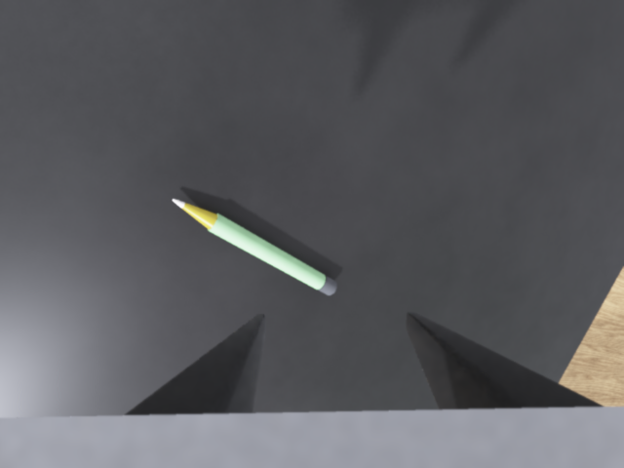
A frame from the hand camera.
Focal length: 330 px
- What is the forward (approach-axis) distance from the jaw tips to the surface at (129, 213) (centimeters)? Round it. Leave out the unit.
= 7
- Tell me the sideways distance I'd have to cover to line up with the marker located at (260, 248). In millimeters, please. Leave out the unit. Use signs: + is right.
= -38
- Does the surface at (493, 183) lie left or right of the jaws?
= right
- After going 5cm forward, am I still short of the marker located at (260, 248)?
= yes
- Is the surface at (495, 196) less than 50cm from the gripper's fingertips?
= yes
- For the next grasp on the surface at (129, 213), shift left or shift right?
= left
